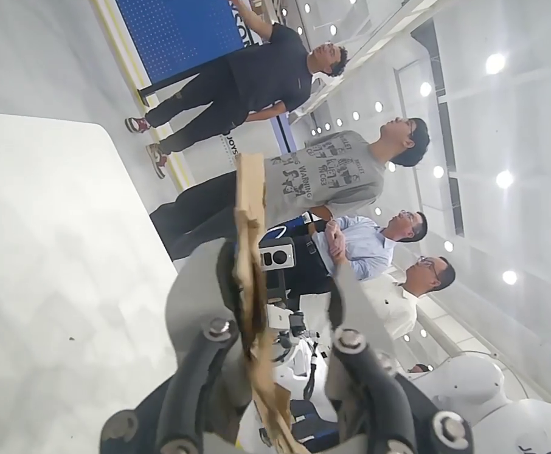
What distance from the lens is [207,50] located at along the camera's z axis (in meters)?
2.75

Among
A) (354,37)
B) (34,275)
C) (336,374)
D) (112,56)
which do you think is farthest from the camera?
(354,37)

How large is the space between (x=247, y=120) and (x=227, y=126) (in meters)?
0.21

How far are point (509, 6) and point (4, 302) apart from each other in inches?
146.55

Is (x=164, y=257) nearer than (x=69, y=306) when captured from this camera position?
No

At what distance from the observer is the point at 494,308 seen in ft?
12.25

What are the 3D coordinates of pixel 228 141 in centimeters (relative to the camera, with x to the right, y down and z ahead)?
(-43.5, -79.3, 288.5)

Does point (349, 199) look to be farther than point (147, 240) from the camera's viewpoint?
Yes

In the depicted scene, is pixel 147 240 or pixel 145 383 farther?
pixel 147 240

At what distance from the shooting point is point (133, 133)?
231.0cm

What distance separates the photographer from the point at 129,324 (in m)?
0.44

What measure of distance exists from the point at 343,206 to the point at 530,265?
3.09 m

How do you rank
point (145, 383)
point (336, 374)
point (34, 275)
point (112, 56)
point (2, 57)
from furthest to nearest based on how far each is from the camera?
1. point (112, 56)
2. point (2, 57)
3. point (145, 383)
4. point (34, 275)
5. point (336, 374)

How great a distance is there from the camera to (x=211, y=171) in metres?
2.94

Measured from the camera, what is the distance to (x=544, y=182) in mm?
2675

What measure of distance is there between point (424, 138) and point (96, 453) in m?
1.67

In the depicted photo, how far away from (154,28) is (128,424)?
3.31m

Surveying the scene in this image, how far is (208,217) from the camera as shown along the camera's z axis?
1.60 m

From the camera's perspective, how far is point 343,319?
0.10 metres

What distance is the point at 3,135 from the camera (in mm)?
347

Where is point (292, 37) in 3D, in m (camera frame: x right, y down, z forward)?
(0.120, -1.278, 2.117)

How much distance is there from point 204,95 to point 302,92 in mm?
708

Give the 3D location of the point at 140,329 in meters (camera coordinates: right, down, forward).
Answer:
(-0.221, 0.166, 0.460)
